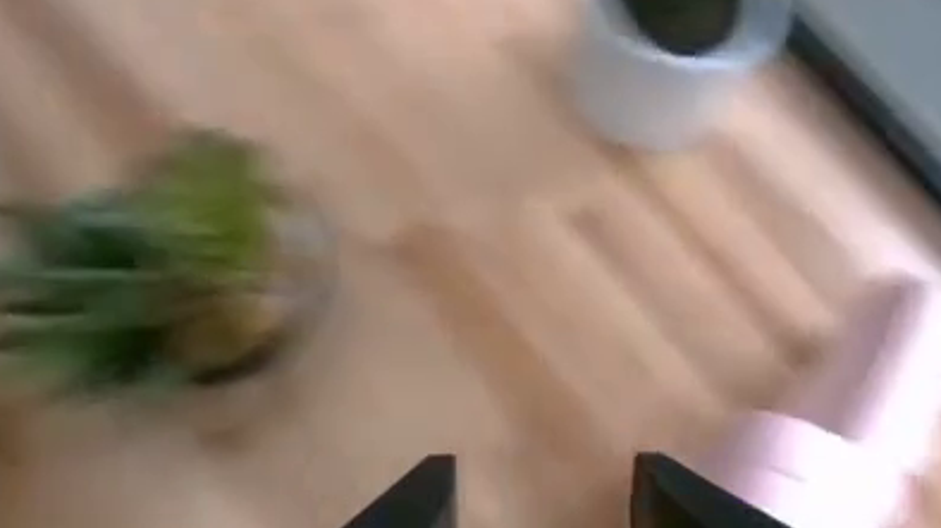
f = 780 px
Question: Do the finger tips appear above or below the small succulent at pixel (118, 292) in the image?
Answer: below

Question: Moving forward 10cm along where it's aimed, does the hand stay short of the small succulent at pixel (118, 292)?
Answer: yep

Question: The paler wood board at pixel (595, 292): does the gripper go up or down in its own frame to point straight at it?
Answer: down

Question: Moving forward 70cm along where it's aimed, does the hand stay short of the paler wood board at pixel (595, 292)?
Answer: nope

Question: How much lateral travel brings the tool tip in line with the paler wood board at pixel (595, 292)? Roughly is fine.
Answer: 5cm to the right

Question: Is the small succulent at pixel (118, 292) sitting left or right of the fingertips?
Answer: left

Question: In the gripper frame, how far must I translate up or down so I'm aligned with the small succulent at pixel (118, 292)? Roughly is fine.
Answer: 2cm down

